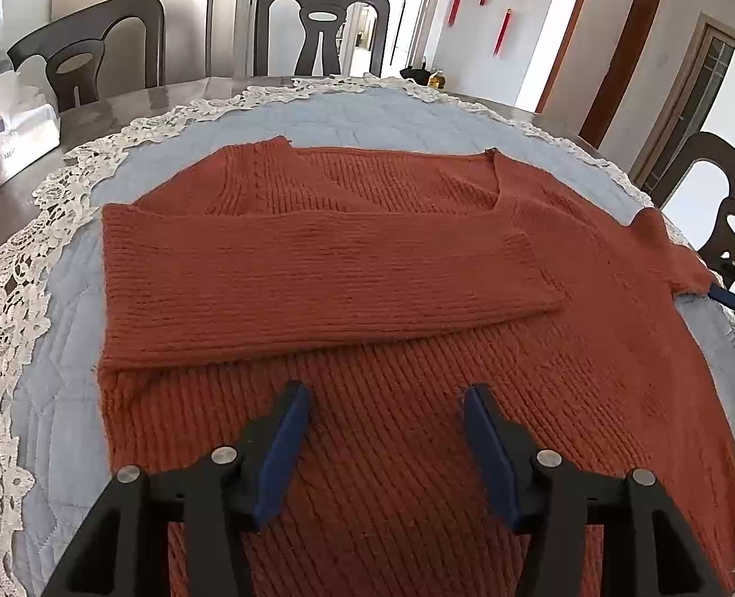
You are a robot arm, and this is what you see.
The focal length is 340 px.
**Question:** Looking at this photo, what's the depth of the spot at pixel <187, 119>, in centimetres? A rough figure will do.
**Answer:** Approx. 27 cm.

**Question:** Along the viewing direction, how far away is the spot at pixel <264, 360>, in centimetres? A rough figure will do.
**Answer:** Approx. 12 cm.

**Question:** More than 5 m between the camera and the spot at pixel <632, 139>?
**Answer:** No.

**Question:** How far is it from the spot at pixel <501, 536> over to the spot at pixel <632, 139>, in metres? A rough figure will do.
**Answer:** Approx. 3.18 m.

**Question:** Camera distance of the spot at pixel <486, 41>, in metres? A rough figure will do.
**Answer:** Approx. 2.01 m.

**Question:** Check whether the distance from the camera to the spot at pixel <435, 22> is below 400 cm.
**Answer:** Yes.

